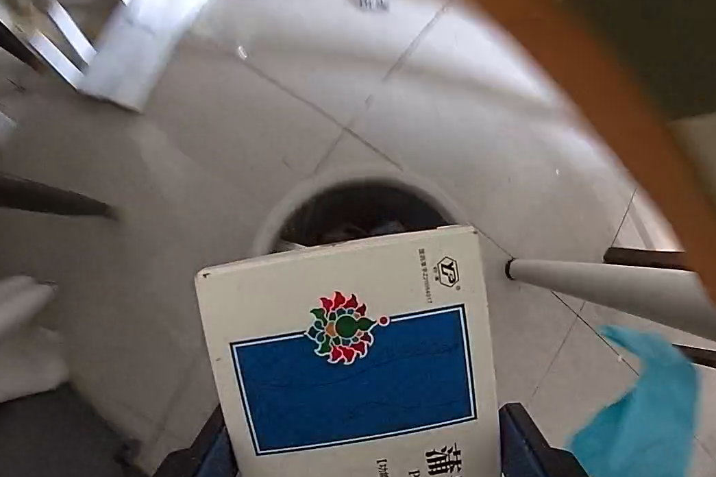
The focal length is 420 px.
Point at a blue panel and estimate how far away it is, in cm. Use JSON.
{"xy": [358, 408], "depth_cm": 10.5}
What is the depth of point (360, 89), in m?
0.643
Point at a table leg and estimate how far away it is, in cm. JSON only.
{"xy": [605, 284], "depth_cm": 50.3}
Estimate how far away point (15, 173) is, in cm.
51.5
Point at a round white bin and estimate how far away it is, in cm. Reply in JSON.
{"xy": [290, 216], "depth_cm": 39.7}
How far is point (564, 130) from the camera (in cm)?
74.2
